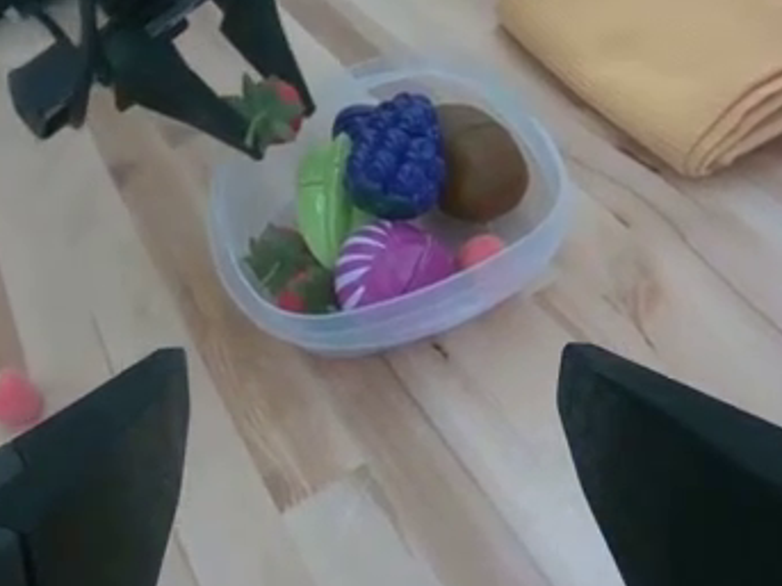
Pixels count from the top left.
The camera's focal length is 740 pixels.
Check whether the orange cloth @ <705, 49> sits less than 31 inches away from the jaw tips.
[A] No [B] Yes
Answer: B
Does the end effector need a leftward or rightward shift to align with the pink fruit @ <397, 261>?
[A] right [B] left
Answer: A
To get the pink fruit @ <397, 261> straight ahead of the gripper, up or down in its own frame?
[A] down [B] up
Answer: A
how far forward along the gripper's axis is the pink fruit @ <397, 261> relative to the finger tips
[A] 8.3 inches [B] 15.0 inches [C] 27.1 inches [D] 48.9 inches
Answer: A
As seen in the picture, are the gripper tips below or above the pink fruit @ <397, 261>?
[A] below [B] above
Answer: A
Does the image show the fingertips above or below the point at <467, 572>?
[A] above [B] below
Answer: A
